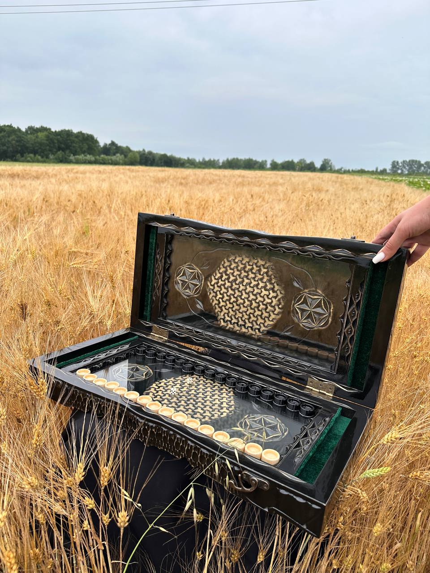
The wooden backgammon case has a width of 0.53 m.
